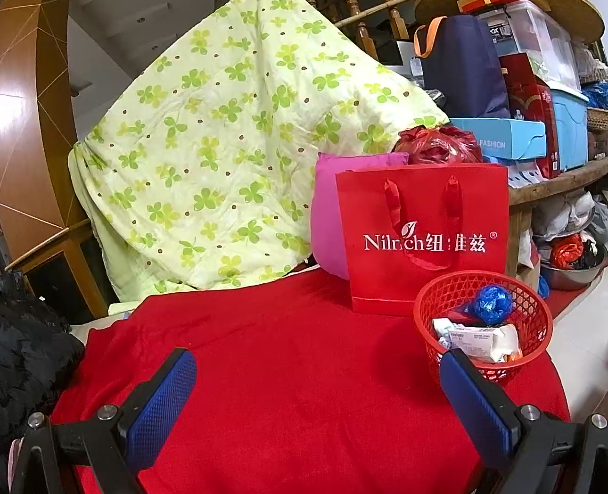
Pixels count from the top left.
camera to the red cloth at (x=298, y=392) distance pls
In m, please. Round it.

about 0.49 m

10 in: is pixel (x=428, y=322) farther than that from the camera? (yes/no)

yes

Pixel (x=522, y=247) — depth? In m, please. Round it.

about 0.77 m

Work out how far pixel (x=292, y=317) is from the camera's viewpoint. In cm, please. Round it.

about 74 cm

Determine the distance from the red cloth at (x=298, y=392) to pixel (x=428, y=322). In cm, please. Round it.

about 27 cm

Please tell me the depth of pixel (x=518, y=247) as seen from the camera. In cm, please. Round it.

about 70 cm

